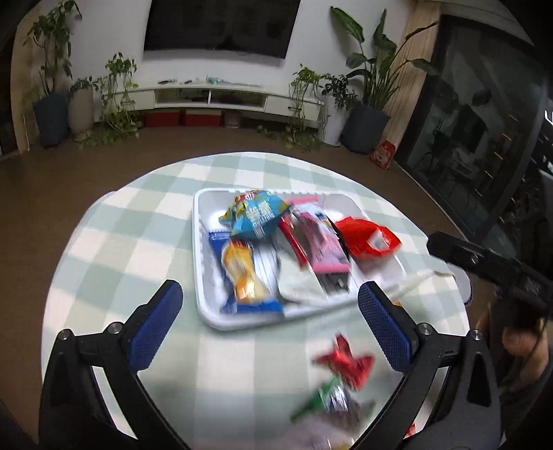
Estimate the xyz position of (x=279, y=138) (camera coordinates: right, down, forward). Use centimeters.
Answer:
(9.1, -76.9, 188.4)

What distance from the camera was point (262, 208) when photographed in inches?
9.76

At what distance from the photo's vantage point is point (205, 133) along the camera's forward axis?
1.69 meters

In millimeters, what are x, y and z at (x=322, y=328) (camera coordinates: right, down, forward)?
(59, 118, 213)

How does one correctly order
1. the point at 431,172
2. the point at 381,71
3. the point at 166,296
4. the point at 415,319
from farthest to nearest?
the point at 431,172 → the point at 381,71 → the point at 415,319 → the point at 166,296

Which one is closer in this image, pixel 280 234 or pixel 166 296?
pixel 166 296

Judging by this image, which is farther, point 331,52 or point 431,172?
point 431,172

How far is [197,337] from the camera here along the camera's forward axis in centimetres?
18.0

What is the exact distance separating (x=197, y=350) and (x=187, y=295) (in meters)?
0.06

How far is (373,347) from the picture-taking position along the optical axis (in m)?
0.20

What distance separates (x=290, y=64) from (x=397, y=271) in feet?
7.11

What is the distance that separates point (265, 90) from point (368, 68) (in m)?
1.17

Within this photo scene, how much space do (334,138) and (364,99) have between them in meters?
0.58

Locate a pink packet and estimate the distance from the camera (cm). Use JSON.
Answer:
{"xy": [323, 248], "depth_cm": 23.9}

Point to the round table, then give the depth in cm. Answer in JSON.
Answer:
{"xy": [114, 242], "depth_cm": 23.0}

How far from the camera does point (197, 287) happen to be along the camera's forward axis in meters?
0.19

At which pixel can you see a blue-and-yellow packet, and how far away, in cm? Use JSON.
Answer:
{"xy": [242, 273], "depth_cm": 19.9}

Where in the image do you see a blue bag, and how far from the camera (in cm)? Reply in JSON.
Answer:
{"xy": [258, 218], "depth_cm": 24.3}

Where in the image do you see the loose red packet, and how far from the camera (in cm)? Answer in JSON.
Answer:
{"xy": [347, 362], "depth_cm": 16.9}

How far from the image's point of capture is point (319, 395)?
0.14 meters

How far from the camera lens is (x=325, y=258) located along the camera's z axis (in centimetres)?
23.3

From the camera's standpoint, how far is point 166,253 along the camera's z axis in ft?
0.80

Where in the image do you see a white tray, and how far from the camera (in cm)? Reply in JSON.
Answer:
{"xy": [204, 305], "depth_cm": 17.5}
